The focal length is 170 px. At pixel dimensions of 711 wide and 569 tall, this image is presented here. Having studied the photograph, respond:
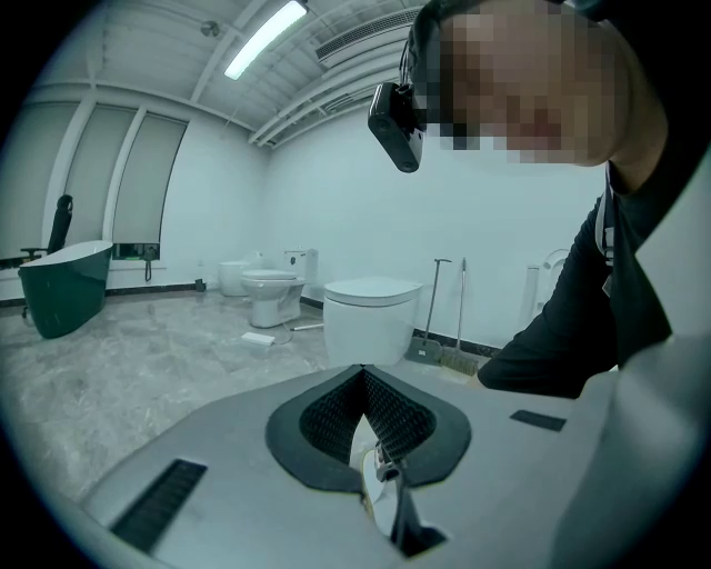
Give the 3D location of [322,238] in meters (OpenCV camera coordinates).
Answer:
(-0.397, -0.507, 1.797)

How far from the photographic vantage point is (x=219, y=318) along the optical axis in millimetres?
1200

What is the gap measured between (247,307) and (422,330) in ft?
5.738

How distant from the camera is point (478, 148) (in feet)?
3.182

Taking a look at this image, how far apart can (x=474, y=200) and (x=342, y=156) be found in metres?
1.444

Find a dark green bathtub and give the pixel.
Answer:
(61, 285)

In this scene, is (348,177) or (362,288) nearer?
(362,288)

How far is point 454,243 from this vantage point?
115.8cm

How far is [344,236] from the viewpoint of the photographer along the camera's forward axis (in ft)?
5.410

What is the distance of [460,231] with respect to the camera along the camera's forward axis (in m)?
1.130

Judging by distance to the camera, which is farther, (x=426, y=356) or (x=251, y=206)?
(x=251, y=206)

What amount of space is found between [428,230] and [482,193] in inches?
20.53

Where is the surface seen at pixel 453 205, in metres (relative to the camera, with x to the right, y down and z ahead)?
(0.739, -0.616, 1.133)

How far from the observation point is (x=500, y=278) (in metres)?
1.005

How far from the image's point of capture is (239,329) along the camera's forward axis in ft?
3.589

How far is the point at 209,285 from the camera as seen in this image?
6.454 feet

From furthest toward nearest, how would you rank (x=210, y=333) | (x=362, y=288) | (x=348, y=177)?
(x=348, y=177), (x=210, y=333), (x=362, y=288)

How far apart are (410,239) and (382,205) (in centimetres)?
41.8
